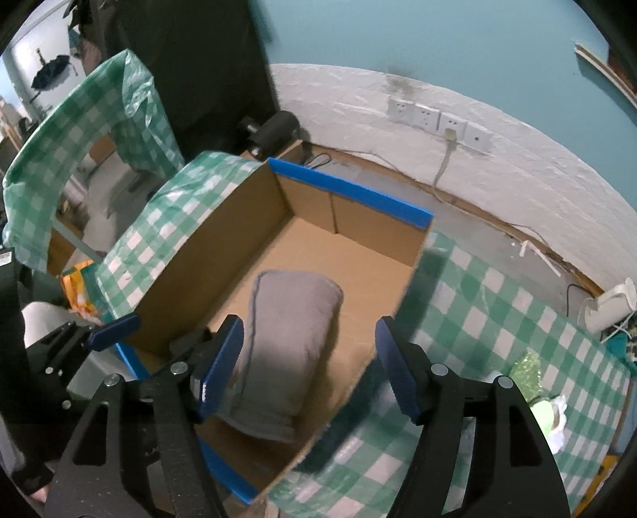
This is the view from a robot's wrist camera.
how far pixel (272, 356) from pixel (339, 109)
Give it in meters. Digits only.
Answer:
0.849
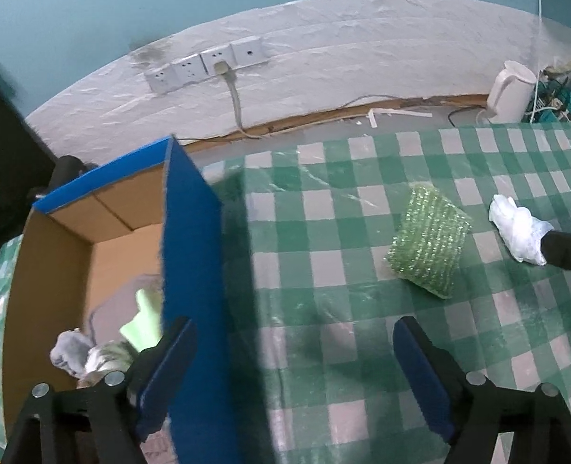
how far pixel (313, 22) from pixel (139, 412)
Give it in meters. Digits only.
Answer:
0.803
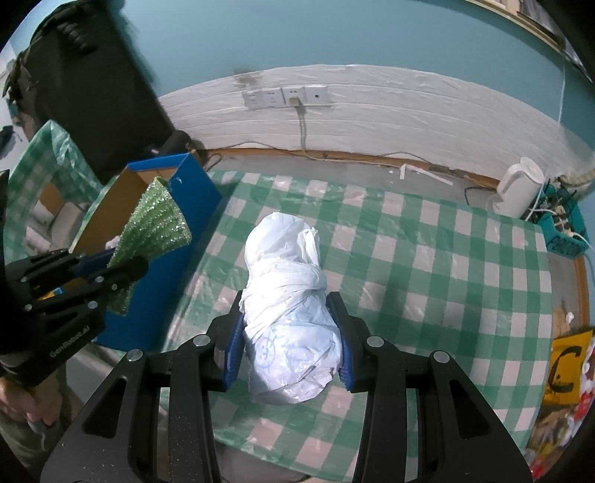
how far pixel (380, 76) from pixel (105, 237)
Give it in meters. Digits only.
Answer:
0.854
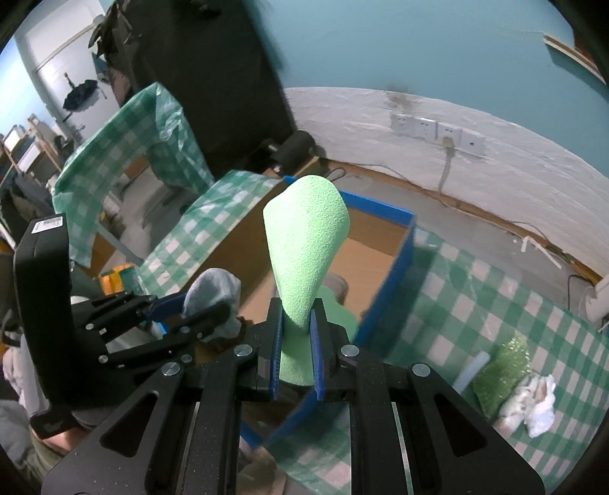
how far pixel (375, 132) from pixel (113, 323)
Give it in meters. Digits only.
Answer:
0.932
